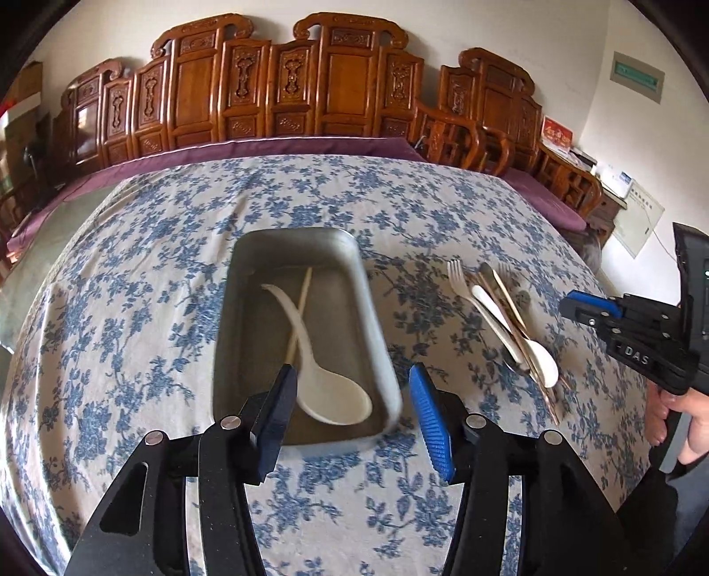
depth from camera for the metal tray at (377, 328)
It's 203 millimetres away.
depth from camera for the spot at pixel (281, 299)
It's 271 millimetres away.
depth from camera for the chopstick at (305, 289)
It's 285 millimetres away.
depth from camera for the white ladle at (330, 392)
It's 201 millimetres away.
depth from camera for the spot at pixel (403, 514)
It's 155 millimetres away.
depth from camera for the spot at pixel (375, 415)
It's 209 millimetres away.
